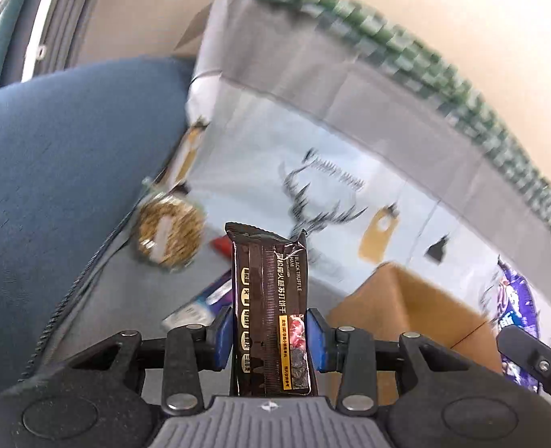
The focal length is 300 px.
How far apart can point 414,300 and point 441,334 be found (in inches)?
4.94

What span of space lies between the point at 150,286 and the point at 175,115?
0.231 m

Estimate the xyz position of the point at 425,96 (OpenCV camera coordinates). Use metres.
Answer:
(0.306, -0.265, 0.519)

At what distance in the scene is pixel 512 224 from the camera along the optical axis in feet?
2.095

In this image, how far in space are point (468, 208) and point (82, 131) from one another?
744mm

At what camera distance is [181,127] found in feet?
1.309

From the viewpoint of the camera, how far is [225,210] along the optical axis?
0.501 meters

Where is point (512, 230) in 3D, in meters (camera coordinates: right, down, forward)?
(0.666, 0.007, 0.644)

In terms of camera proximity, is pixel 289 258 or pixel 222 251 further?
pixel 222 251

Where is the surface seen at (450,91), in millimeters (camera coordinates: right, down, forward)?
(368, -286, 509)

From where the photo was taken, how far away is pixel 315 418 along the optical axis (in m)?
0.054

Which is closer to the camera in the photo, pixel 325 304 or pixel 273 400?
pixel 273 400

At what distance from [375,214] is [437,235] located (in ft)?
0.580

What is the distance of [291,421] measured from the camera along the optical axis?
2.09 inches

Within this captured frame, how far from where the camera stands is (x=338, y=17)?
17.31 inches

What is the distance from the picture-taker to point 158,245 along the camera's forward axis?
322mm

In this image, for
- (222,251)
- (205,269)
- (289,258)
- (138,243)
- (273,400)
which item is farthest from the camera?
(222,251)

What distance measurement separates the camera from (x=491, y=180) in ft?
1.960

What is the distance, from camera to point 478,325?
1.391ft

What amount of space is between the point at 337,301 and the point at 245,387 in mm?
366

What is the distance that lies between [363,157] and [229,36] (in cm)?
33.8

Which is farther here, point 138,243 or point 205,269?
point 205,269

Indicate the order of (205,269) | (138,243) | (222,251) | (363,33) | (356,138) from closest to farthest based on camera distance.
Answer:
(138,243)
(205,269)
(222,251)
(363,33)
(356,138)
